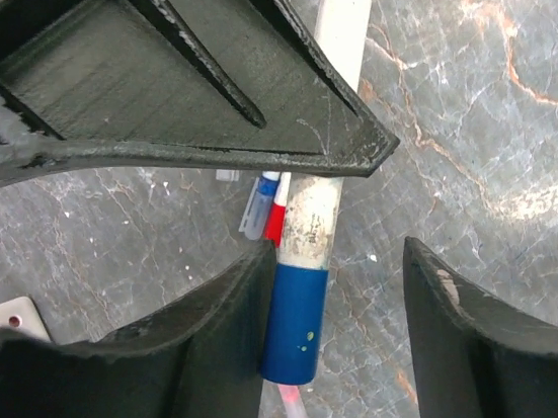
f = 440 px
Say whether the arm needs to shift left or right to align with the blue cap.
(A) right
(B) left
(B)
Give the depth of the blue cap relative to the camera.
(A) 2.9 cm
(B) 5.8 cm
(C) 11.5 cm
(C)
